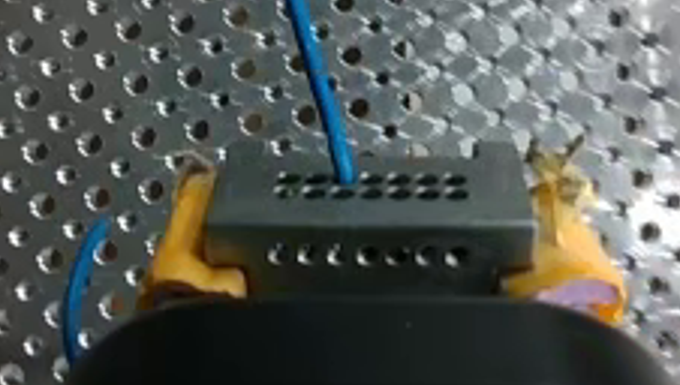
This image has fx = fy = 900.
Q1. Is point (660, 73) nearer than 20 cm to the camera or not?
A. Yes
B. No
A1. B. No

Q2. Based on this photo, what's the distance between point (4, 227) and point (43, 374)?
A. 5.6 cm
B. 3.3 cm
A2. A. 5.6 cm

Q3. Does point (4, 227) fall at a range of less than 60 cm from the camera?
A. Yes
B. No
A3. A. Yes

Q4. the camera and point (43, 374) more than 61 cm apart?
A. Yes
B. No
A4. B. No

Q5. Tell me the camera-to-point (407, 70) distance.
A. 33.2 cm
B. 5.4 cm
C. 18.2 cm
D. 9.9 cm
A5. A. 33.2 cm

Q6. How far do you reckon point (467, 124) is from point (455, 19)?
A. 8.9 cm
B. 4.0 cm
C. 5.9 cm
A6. B. 4.0 cm

